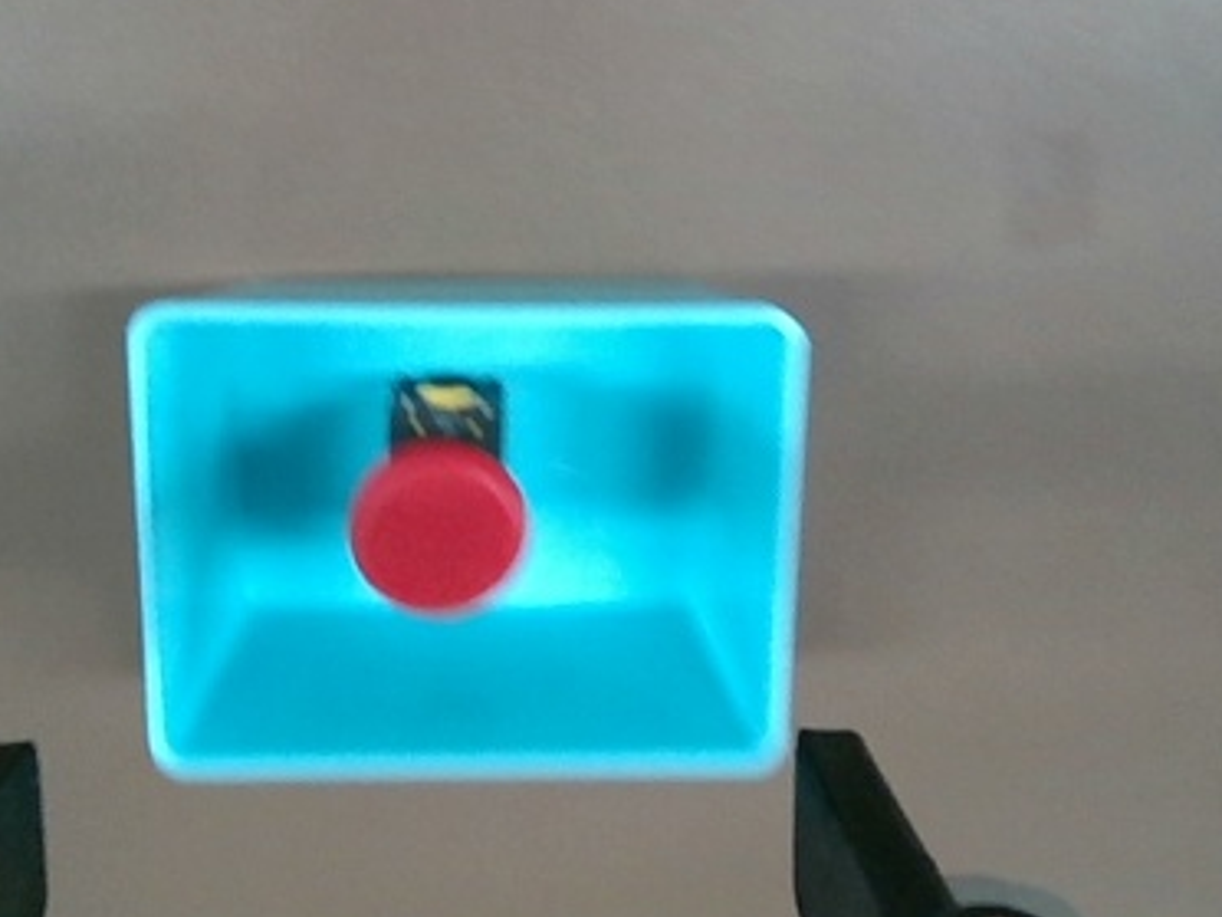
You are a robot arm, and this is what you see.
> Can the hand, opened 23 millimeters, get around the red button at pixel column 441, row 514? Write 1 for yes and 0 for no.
0
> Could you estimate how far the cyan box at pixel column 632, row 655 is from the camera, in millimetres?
343 millimeters.
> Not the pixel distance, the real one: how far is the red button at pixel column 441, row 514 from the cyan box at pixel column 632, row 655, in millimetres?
103 millimeters.
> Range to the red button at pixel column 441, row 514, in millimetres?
268 millimeters.
